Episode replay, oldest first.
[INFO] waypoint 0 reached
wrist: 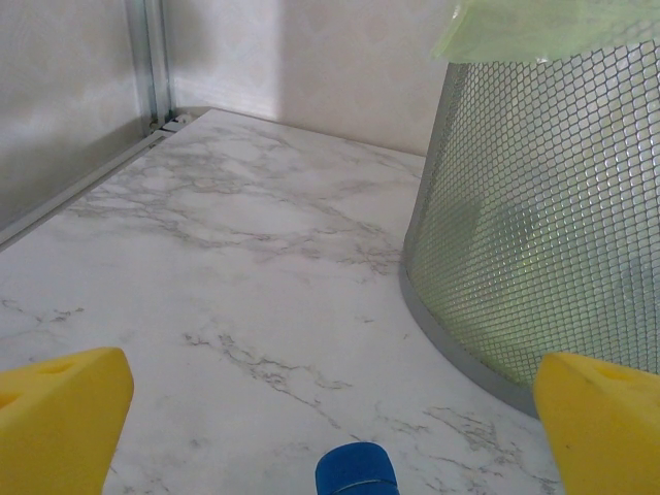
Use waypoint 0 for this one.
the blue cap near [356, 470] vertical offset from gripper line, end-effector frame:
down by 7 centimetres
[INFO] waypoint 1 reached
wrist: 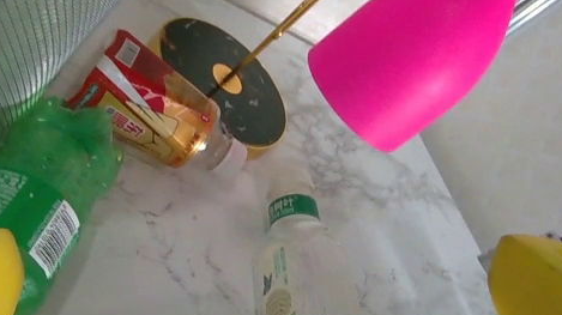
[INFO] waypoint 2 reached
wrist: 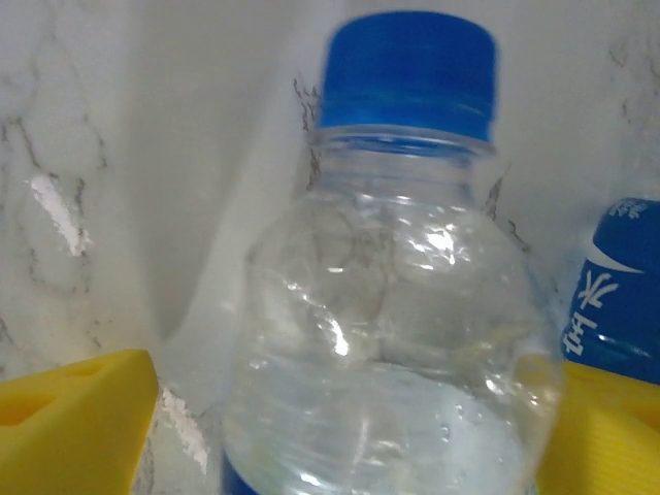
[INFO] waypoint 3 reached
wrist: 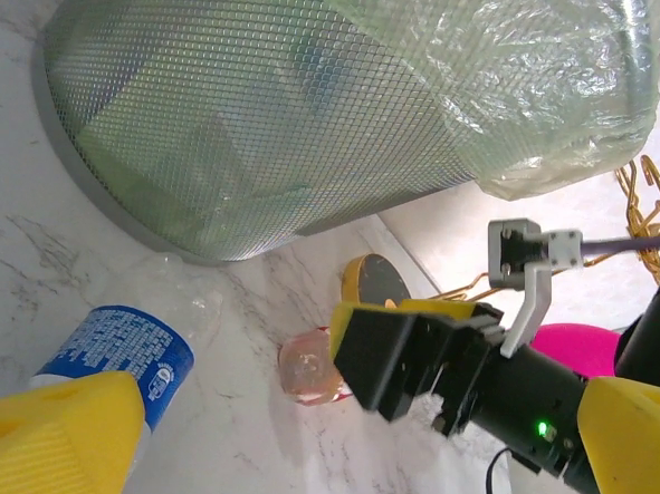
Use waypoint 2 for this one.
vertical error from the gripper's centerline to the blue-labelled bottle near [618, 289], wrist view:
up by 2 centimetres
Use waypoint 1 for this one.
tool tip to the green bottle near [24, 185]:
15 centimetres
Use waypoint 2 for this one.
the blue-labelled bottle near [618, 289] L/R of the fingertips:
right
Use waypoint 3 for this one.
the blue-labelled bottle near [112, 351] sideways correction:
left by 11 centimetres
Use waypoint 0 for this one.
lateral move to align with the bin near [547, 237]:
right by 9 centimetres
